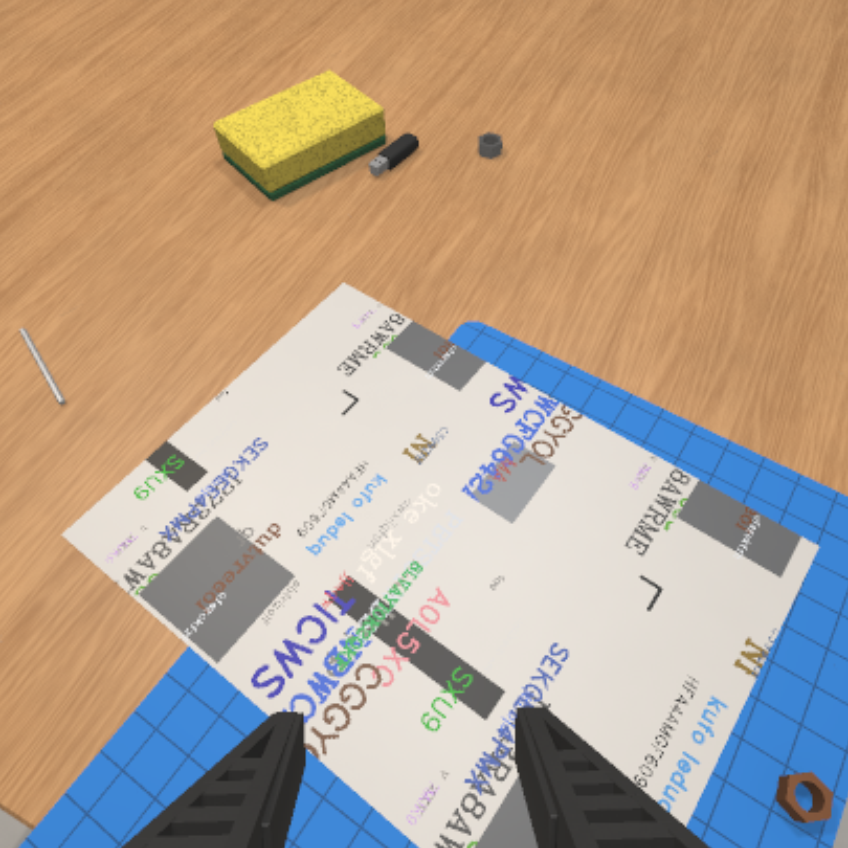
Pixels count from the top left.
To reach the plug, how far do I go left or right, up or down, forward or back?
0.3 in to the left / 8.9 in up / 13.1 in forward
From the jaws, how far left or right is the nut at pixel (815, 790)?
6.1 in to the right
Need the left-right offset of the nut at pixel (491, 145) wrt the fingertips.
2.3 in to the right
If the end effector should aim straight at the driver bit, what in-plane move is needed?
8.1 in to the left / 3.2 in up
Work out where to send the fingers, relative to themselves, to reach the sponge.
2.8 in to the left / 9.2 in up / 12.7 in forward
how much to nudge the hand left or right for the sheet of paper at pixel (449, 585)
0.7 in to the right
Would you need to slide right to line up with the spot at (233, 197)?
no
